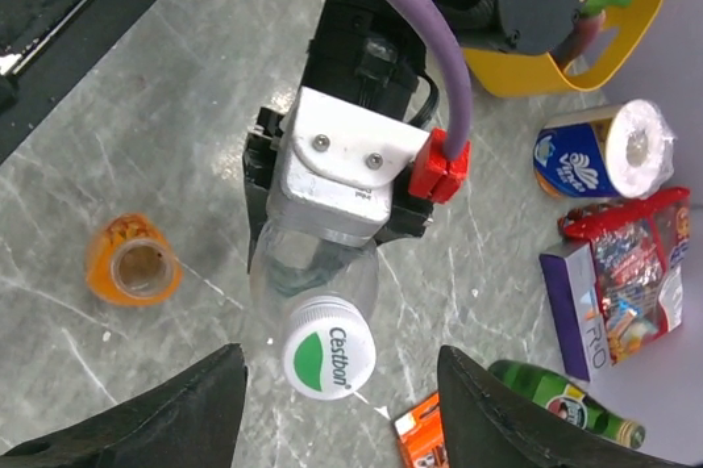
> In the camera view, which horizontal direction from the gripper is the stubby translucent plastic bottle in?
left
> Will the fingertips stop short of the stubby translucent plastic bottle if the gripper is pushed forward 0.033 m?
Yep
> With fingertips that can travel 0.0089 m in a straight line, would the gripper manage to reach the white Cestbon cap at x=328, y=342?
Nope
